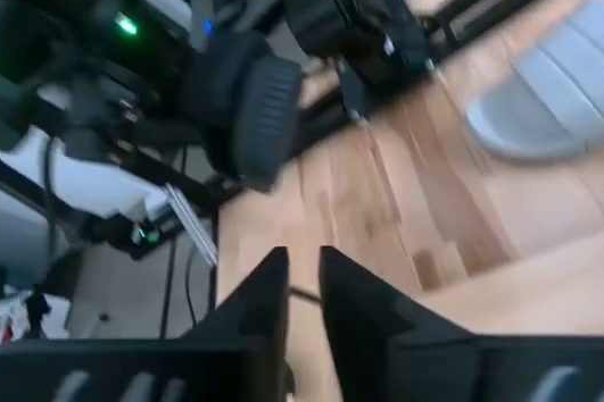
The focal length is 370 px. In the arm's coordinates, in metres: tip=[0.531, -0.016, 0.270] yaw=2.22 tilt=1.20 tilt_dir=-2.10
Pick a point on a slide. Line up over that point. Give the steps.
Slide: pixel (572, 90)
Going straight down, the gripper lands at: (547, 395)
Gap right in the picture ≈ 0.110 m
Gap up in the picture ≈ 0.190 m
Picture right, in the arm's axes = (cos(yaw), sin(yaw)) = (cos(2.22), sin(2.22)) = (-0.605, 0.797)
Picture up, in the arm's axes = (-sin(yaw), cos(yaw)) = (-0.797, -0.605)
Move = gap right × picture right + gap up × picture up = 0.110 × (-0.605, 0.797) + 0.190 × (-0.797, -0.605) = (-0.218, -0.027) m
Target = tip + move = (0.531, -0.016) + (-0.218, -0.027) = (0.313, -0.043) m
Length of the move = √((-0.218)² + (-0.027)²) = 0.220 m
Lined up already (within 0.02 m)? 0.220 ≥ 0.02, so no
